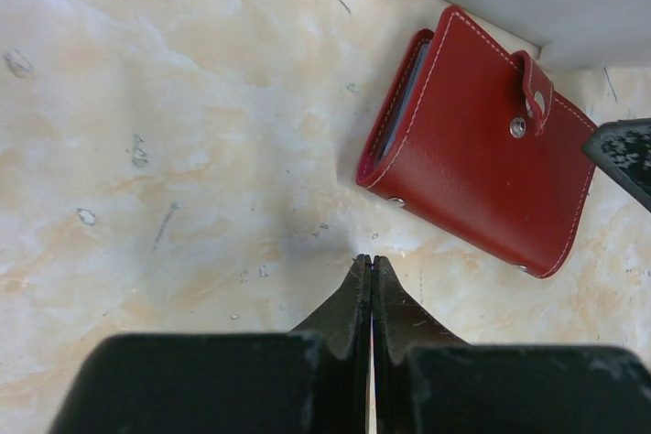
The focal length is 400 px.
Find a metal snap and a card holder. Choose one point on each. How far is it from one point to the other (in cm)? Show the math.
Metal snap: pixel (518, 123), depth ~ 16.4 cm
Card holder: pixel (472, 158), depth ~ 15.5 cm
Offset in the image plane ~ 2.7 cm
Depth offset = 16.4 - 15.5 = 0.9 cm
Total distance = sqrt(offset in the image plane**2 + depth offset**2) = sqrt(2.7**2 + 0.9**2) = 2.8 cm
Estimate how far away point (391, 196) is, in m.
0.15
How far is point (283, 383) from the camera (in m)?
0.03
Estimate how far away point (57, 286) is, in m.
0.12
